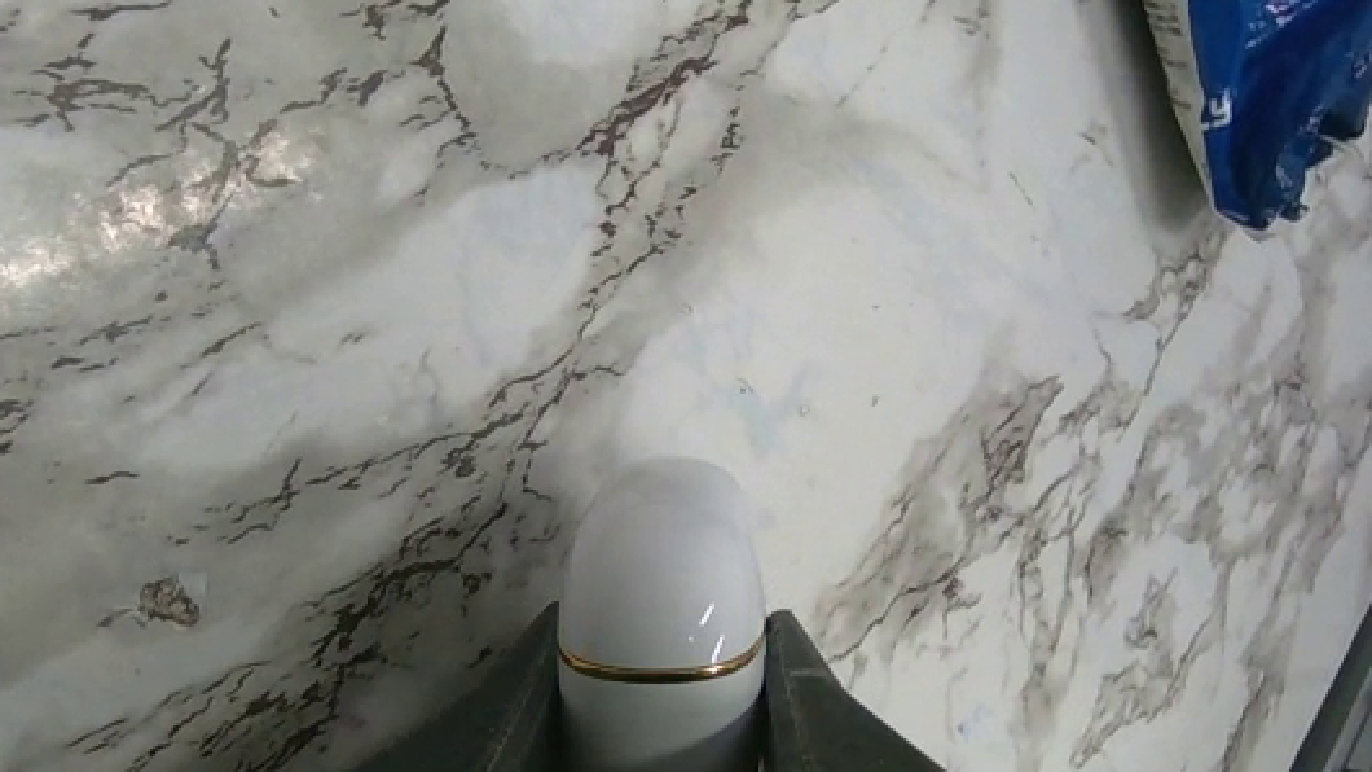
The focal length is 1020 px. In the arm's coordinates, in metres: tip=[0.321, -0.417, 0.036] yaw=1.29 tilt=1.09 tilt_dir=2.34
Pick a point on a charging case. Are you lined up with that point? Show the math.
Charging case: pixel (658, 646)
Where the gripper would land if lowered straight down: (602, 620)
Offset right in the picture ≈ -0.027 m (measured in the arm's xy plane; from this camera angle, the point appears right of the landing spot)
Offset up in the picture ≈ 0.003 m
Picture right, in the arm's axes = (cos(yaw), sin(yaw)) = (cos(1.29), sin(1.29)) = (0.277, 0.961)
Picture up, in the arm's axes = (-sin(yaw), cos(yaw)) = (-0.961, 0.277)
Move = offset right * picture right + offset up * picture up = -0.027 * (0.277, 0.961) + 0.003 * (-0.961, 0.277) = (-0.010, -0.025) m
Goal = tip + move = (0.321, -0.417) + (-0.010, -0.025) = (0.311, -0.442) m
Distance to move = sqrt((-0.010)^2 + (-0.025)^2) = 0.027 m
Lined up (within 0.02 m)? 0.027 >= 0.02, so no
